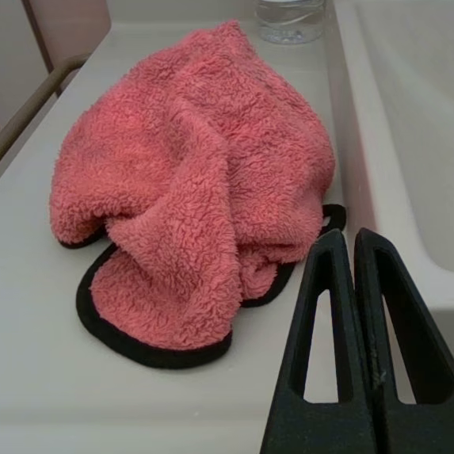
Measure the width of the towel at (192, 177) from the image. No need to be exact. Approx. 15 centimetres
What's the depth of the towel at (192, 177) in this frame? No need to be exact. Approx. 21 centimetres
